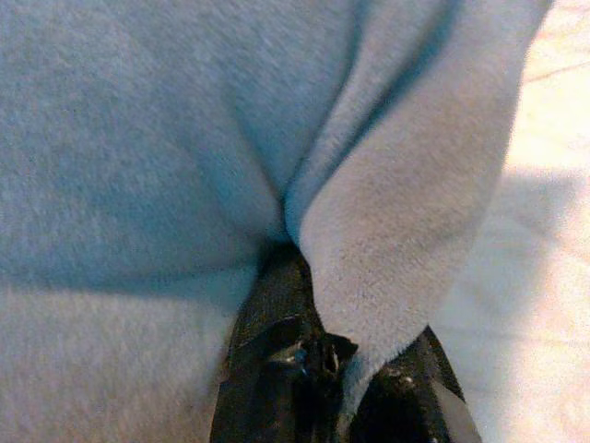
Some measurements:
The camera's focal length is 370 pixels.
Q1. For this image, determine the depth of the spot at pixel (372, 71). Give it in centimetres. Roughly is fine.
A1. 6cm or so.

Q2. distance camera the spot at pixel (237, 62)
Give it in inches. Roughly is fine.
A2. Estimated at 2in.

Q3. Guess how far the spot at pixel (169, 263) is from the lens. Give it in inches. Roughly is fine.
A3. It's 3in away.

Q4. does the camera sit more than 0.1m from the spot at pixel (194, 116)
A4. No.

